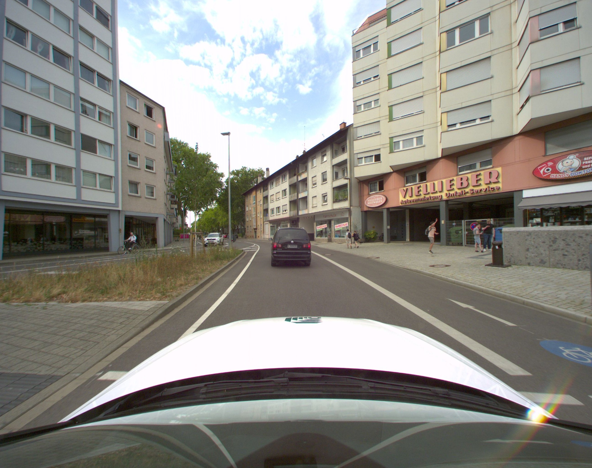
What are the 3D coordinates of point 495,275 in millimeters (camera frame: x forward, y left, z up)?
(7033, -6220, -1330)

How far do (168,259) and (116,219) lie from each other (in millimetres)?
17182

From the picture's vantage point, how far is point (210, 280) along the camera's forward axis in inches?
260

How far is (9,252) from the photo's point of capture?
52.5 ft

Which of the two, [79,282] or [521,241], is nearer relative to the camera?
[79,282]

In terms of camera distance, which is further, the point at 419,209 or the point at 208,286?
the point at 419,209

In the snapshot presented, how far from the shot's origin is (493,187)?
14.5 meters

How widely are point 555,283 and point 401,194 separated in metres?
15.8

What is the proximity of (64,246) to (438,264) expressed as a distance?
91.0 feet

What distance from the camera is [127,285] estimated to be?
5.24 meters

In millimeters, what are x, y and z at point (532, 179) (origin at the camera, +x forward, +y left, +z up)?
(12968, -13594, 3052)

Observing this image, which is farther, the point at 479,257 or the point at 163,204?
the point at 163,204

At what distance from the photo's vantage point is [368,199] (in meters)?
24.0

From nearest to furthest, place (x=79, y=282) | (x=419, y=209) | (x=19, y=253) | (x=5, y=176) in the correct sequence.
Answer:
(x=79, y=282), (x=5, y=176), (x=19, y=253), (x=419, y=209)

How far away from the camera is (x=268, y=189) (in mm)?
47956

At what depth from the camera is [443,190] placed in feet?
56.8

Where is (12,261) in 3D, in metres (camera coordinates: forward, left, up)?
(12.60, 16.38, -1.63)

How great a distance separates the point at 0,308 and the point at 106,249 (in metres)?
19.0

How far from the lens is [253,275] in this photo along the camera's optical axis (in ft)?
24.3

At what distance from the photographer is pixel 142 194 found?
22483mm

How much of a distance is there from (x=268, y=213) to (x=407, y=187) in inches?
1344

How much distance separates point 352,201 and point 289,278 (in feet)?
64.1

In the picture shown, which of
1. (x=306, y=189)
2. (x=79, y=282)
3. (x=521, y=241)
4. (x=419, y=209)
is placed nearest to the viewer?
(x=79, y=282)
